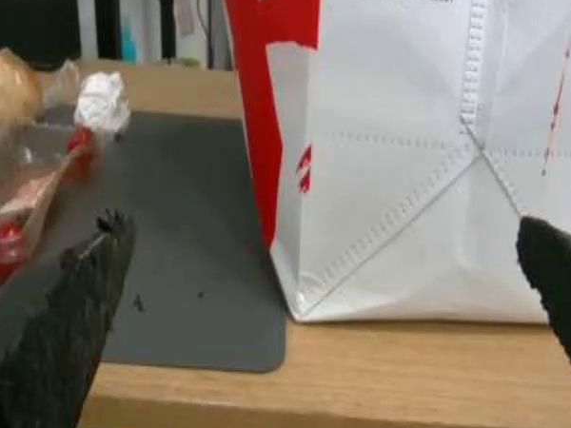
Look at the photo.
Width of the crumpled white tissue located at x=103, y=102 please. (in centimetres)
approx. 6.1 cm
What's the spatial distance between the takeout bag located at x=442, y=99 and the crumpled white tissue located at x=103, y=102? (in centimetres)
approx. 40.6 cm
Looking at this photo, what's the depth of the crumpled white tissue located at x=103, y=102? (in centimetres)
approx. 53.3 cm
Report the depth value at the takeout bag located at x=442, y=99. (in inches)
approx. 10.6 in
